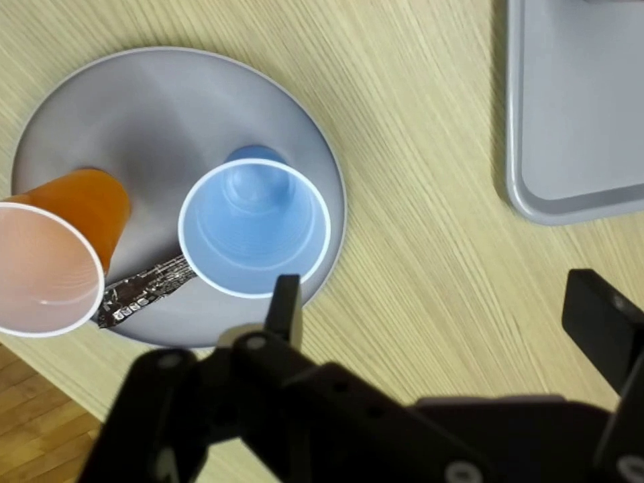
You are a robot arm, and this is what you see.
How far are the orange cup @ (96, 204) and the surface at (433, 306) from each other?
=> 31.8 centimeters
How far are the blue cup @ (255, 221) and the dark shiny wrapper @ (151, 286) from each other?
=> 10.4 centimeters
How far are the surface at (591, 184) and the round grey plate @ (149, 80) from each other?
=> 39.2 centimeters
How far are the surface at (478, 29) and the surface at (357, 217) from each other?
=> 18.2 centimeters
How far are the surface at (300, 29) and the surface at (414, 365) from each other?
=> 34.8 centimeters
